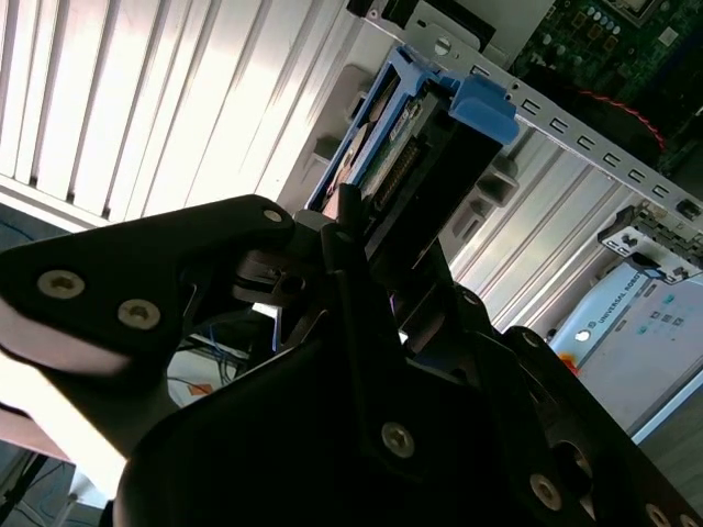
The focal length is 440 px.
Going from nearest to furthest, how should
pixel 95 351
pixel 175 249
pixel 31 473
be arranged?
pixel 95 351
pixel 175 249
pixel 31 473

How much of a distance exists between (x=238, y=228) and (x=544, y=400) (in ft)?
0.278

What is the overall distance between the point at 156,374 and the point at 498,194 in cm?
41.1

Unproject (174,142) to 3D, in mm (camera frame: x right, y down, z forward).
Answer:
(-182, -123, 447)

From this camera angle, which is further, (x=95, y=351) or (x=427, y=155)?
(x=427, y=155)

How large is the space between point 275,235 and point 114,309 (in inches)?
1.71

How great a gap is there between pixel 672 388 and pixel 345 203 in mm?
653

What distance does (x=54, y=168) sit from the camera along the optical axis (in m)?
0.463

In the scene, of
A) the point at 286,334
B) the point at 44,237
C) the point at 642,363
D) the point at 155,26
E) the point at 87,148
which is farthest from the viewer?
the point at 44,237

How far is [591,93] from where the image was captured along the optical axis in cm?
26.3

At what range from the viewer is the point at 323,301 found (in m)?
0.099

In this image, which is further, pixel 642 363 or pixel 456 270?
pixel 642 363

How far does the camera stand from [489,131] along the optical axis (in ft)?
0.368

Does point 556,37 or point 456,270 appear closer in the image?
point 556,37

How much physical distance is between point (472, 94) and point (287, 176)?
1.213 ft

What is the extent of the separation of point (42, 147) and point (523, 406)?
53.2 cm

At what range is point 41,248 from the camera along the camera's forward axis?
0.239ft

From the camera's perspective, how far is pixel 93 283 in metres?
0.072

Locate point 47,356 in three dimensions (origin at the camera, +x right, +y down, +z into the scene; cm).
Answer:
(-4.7, 1.5, 6.6)

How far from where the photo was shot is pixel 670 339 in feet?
1.754

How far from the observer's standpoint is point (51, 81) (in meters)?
0.417

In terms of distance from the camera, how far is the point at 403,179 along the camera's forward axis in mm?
129

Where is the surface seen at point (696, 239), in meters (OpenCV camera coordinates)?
(0.285, -0.017, 0.354)
